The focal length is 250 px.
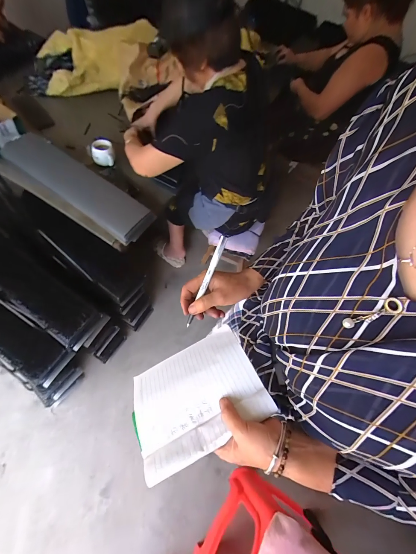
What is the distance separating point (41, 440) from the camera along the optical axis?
106.9 centimetres

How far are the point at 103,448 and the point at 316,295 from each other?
1.203 meters

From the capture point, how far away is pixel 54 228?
93.4cm

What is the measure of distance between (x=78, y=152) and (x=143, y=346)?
0.908m

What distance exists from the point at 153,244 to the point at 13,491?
3.930ft

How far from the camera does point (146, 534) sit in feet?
3.190

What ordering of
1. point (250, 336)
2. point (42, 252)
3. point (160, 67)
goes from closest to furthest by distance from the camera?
point (250, 336) < point (42, 252) < point (160, 67)

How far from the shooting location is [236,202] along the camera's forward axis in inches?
39.55

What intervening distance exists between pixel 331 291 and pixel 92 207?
948mm

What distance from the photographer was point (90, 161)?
1070mm

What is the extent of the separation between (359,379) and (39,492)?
131.4 cm

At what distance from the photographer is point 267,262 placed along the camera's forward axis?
427 mm

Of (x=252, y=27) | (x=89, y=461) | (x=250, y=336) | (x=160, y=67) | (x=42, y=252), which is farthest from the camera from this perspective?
(x=252, y=27)

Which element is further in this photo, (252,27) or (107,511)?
(252,27)

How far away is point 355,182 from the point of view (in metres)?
0.261

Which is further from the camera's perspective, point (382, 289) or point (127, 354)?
point (127, 354)

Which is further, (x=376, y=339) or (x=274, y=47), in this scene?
(x=274, y=47)

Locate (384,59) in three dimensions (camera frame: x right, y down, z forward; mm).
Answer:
(895, -1103, 1289)

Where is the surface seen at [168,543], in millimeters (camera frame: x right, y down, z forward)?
(-151, 1015, 969)

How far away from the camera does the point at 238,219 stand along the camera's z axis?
42.37 inches

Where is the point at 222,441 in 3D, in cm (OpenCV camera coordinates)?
(2.0, 22.2, 34.2)

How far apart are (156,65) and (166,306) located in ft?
4.054

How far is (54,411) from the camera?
1127 mm
